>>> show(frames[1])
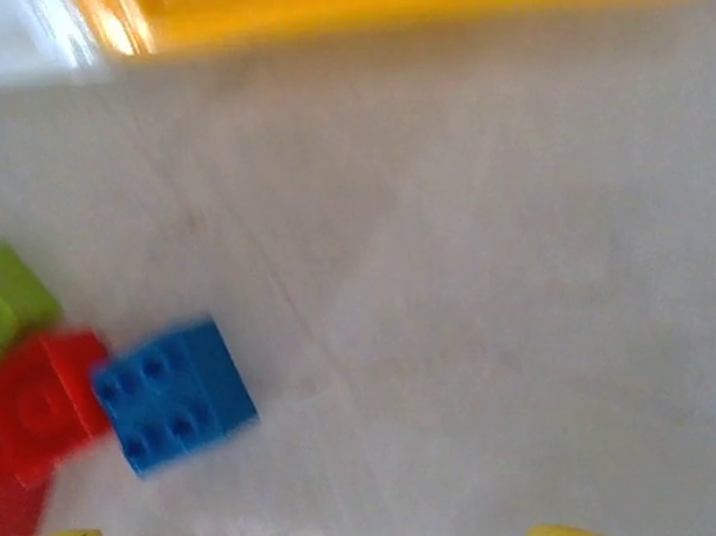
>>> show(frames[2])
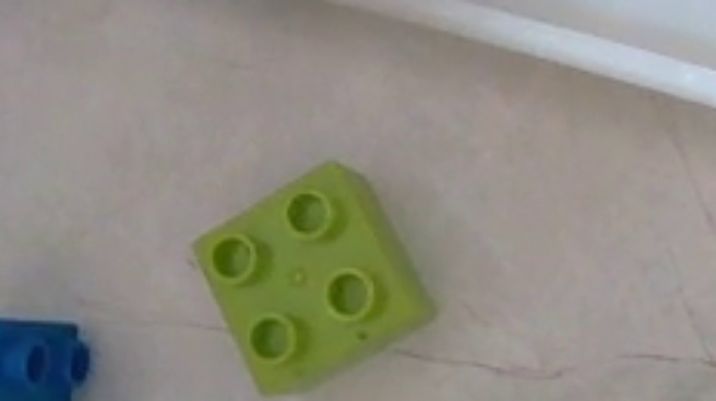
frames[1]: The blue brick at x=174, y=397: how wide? The blue brick at x=174, y=397: about 1.4 inches.
